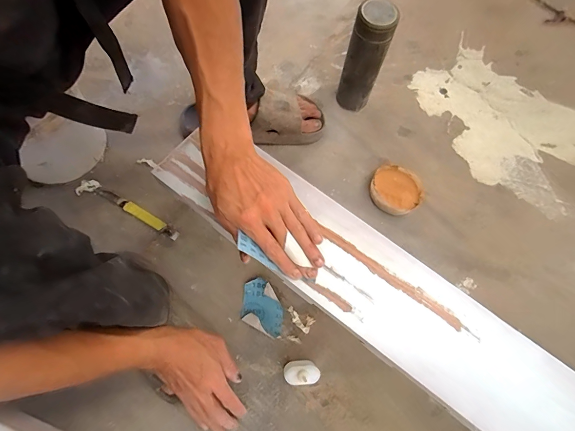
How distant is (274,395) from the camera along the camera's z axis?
0.536 metres

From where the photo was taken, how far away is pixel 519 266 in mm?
606

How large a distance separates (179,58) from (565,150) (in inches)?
33.54

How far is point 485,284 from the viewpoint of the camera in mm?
598

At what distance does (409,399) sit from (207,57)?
1.852ft

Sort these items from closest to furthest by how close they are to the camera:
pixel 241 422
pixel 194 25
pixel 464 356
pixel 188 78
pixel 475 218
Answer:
pixel 194 25
pixel 464 356
pixel 241 422
pixel 475 218
pixel 188 78

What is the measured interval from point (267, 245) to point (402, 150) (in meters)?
0.437

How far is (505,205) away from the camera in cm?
65.1

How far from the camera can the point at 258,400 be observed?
53.1cm

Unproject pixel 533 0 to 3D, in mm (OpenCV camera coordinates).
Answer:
(629, -550, 846)

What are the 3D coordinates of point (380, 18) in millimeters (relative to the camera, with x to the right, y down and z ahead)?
(150, -318, 540)

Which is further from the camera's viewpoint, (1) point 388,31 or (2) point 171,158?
(1) point 388,31

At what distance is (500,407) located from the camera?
1.180 ft

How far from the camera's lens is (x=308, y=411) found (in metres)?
0.530

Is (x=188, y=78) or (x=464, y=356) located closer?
(x=464, y=356)

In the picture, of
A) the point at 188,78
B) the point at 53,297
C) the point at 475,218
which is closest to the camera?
the point at 53,297

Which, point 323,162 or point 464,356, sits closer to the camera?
point 464,356

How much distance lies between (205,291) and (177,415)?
187 mm

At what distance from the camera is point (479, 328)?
1.279 feet

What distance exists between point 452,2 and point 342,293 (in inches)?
32.89

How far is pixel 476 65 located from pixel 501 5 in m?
0.225

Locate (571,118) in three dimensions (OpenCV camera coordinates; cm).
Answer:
(61.8, -21.1, 71.8)

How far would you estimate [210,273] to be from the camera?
1.951ft
